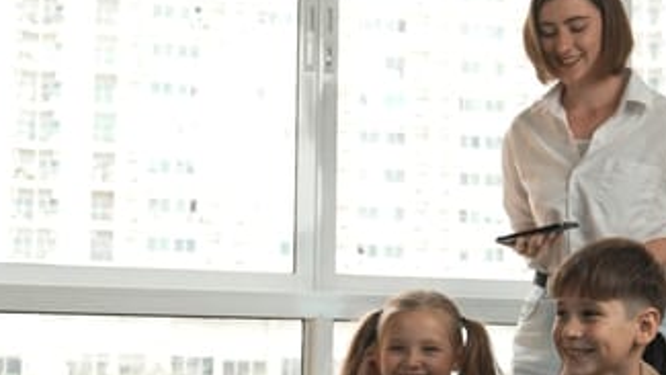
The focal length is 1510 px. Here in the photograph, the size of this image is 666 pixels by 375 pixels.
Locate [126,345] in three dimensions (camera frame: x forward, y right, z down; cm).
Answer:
(319, -44, 34)

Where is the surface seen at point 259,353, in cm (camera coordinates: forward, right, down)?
(327, -16, 36)

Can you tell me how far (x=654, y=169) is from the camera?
2568 mm

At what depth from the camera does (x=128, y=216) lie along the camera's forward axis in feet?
10.6

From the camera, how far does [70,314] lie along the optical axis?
315 cm

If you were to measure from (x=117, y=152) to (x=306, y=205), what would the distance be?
16.8 inches

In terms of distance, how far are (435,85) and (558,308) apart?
1.22 meters

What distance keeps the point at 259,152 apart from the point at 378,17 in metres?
0.41

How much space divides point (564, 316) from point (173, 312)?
3.78 feet

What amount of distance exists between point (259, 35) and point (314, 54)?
13 centimetres

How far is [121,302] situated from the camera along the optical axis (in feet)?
10.4

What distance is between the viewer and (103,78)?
324 cm

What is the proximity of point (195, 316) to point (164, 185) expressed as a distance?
0.29 meters

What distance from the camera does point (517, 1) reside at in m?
3.51

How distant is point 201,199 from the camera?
3.28 metres

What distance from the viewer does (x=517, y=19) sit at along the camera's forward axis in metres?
3.50

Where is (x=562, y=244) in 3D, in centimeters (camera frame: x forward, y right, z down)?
(256, 39, 10)

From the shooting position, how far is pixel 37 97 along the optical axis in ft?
10.5
